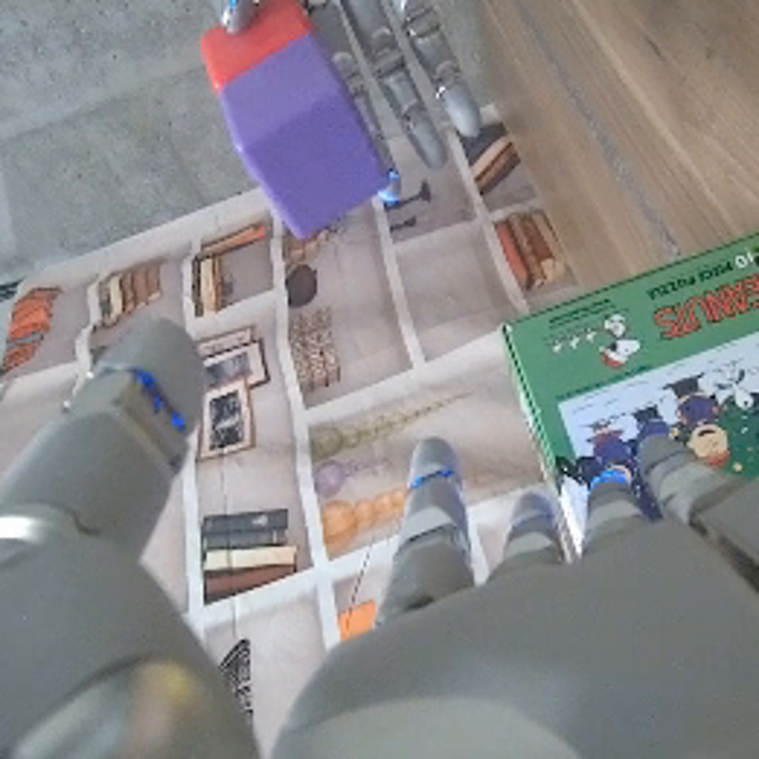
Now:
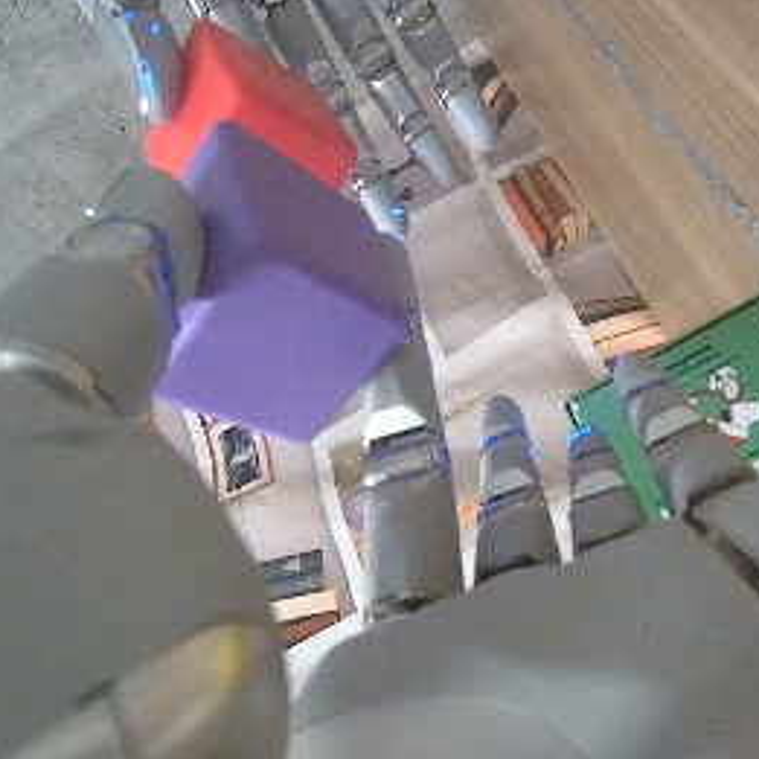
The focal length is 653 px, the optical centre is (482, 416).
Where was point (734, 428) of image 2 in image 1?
[617, 354]
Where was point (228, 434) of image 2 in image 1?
[217, 402]
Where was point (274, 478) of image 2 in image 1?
[255, 444]
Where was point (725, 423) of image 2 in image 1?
[615, 351]
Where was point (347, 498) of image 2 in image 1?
[319, 468]
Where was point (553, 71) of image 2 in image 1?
[549, 133]
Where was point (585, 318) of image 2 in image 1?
hidden
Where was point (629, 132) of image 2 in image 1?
[600, 185]
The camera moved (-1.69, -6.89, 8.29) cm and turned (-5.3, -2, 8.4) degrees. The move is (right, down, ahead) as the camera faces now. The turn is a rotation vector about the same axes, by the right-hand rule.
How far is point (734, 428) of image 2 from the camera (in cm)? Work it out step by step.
In image 1: (617, 354)
Lens distortion: small
Without the rotation = (617, 354) rotated by (5.3, 2, -8.4) degrees = (628, 271)
Shift in y = 271 - 428 = -157 px
Pixels from centre = 271 - 416 = -145 px
Depth = (focal length * move down - pixels from centre * move ahead) / shift = (653 * (-6.89) - (-145) * 8.29) / (-157) = (-4499.17 - (-1202.05)) / (-157) = -3297.12 / (-157) = 21.0 cm
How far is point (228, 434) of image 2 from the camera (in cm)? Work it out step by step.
In image 1: (217, 402)
Lens distortion: small
Without the rotation = (217, 402) rotated by (5.3, 2, -8.4) degrees = (239, 379)
Shift in y = 379 - 434 = -55 px
Pixels from centre = 379 - 416 = -37 px
Depth = (focal length * move down - pixels from centre * move ahead) / shift = (653 * (-6.89) - (-37) * 8.29) / (-55) = (-4499.17 - (-306.73)) / (-55) = -4192.44 / (-55) = 76.2 cm
